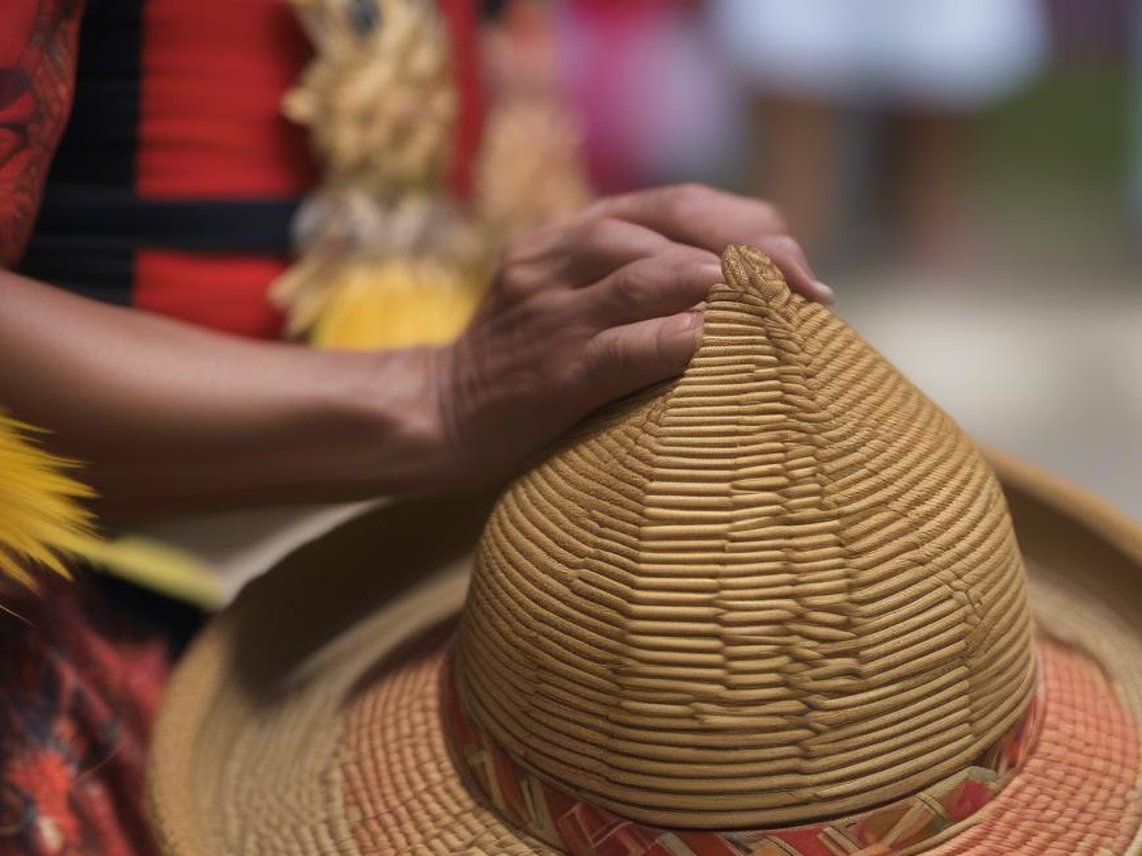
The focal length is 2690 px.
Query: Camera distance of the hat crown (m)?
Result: 0.873 meters.
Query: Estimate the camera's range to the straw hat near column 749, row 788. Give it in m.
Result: 0.886 meters.
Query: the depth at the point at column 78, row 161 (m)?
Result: 1.045 meters.
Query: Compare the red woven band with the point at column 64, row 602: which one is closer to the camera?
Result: The red woven band.
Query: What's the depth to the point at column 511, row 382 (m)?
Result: 0.968 meters.
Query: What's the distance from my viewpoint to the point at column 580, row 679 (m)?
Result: 0.893 meters.
